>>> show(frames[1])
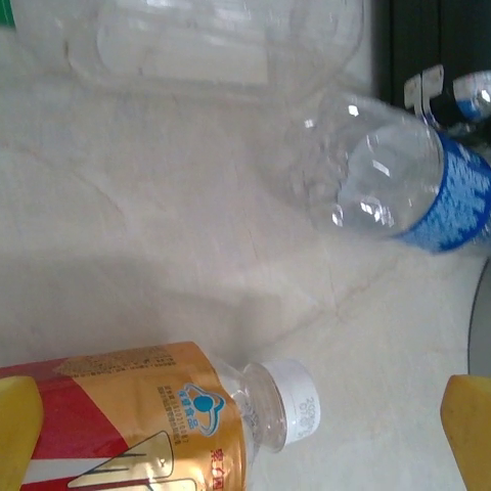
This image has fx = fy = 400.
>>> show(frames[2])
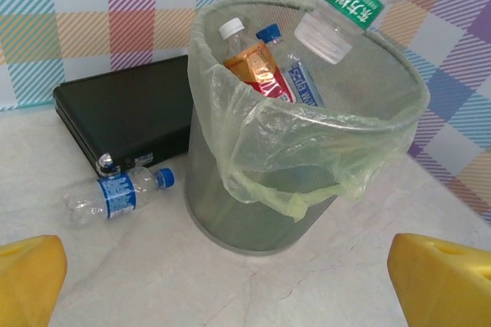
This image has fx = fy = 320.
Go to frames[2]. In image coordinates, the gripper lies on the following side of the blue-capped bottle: right.
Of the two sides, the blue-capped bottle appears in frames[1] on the right.
